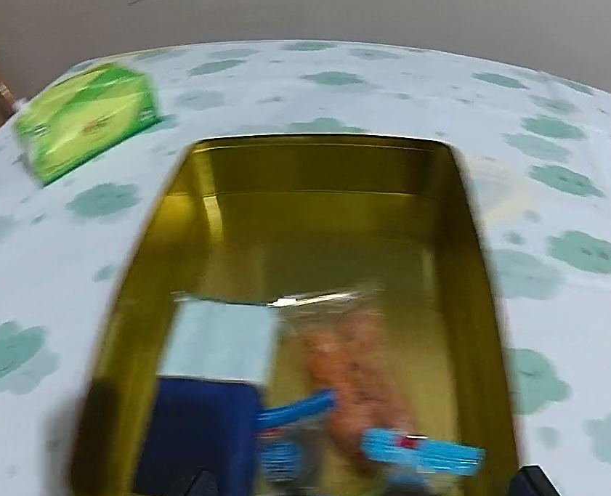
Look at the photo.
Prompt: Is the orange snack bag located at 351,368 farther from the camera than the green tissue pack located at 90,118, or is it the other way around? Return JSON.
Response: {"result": "green tissue pack"}

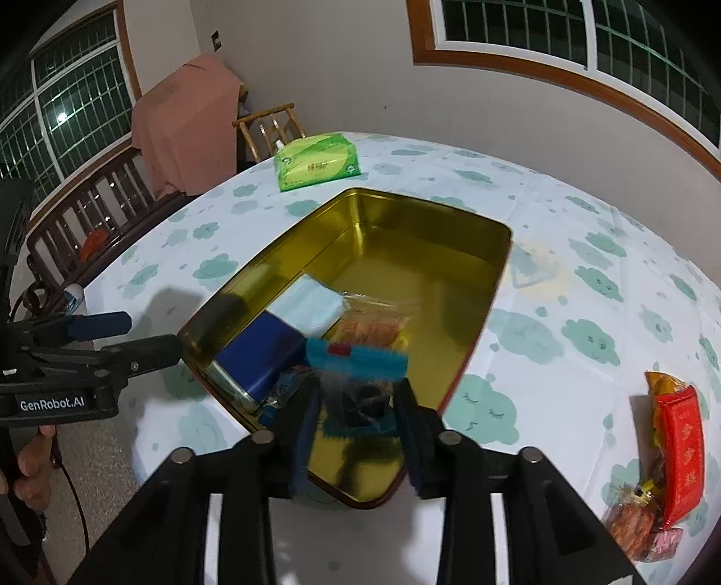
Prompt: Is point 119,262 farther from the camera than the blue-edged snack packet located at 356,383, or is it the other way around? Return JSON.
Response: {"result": "point 119,262"}

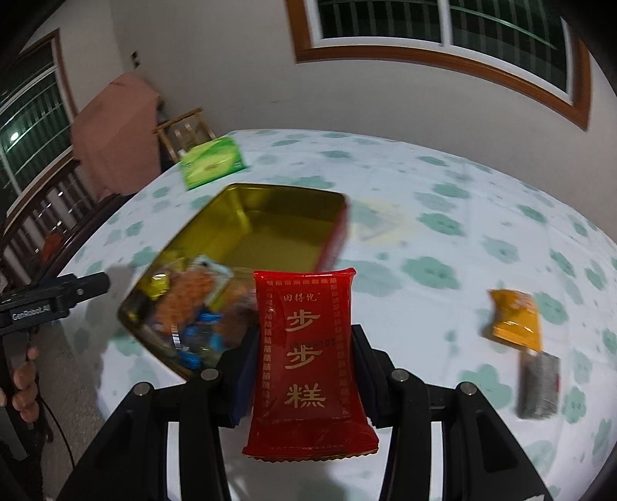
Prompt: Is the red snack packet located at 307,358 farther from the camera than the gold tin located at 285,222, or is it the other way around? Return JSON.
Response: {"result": "gold tin"}

